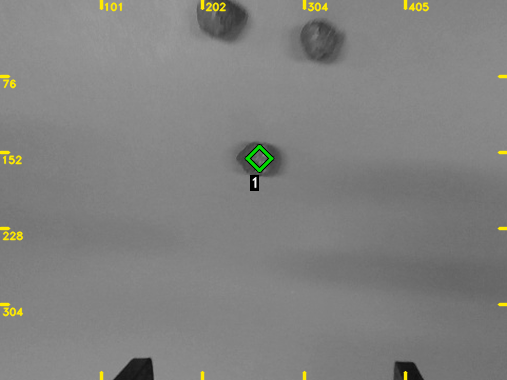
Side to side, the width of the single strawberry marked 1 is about 4.0 cm.
